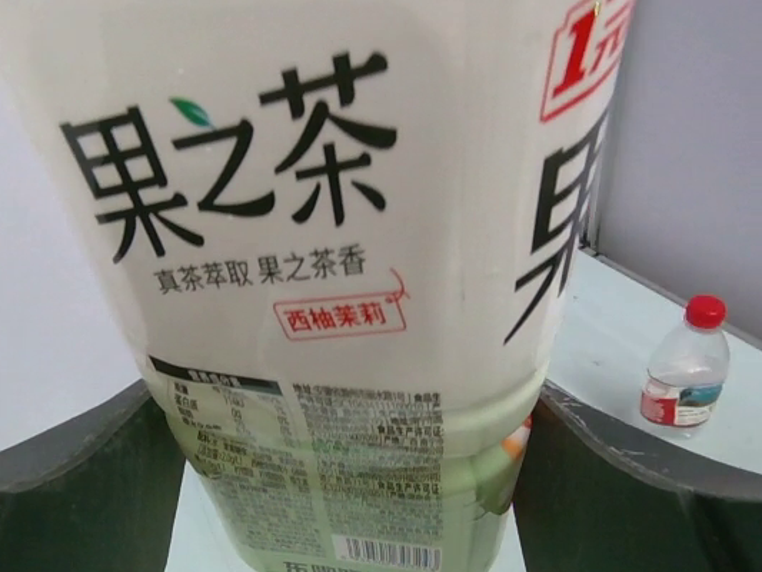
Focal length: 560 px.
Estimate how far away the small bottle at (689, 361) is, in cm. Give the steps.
Actual size ≈ 7.5 cm
Edge pixels: (656, 349), (727, 375)
Size in pixels = sqrt((727 - 656)^2 + (375 - 349)^2) = 76 px
Depth = focal length * actual size / size in pixels = 560 * 7.5 / 76 = 55.3 cm
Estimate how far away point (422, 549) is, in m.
0.121
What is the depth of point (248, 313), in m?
0.083
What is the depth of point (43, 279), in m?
0.571
